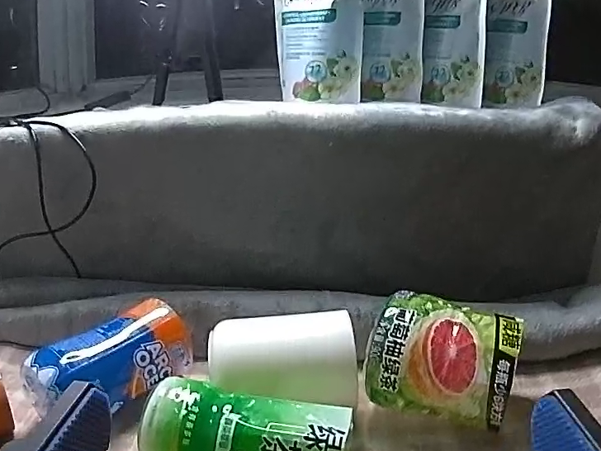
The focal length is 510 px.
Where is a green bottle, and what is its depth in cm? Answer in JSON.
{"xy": [206, 437], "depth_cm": 25.5}
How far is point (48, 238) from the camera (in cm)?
42.9
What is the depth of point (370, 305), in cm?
40.2
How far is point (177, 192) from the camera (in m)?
0.415
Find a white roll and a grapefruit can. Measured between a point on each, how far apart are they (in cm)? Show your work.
White roll: at (303, 358), depth: about 31.6 cm
Grapefruit can: at (445, 358), depth: about 30.2 cm
Offset across the image: about 8.8 cm
Depth offset = 31.6 - 30.2 = 1.4 cm
Total distance = sqrt(offset across the image^2 + depth offset^2) = sqrt(8.8^2 + 1.4^2) = 8.9 cm
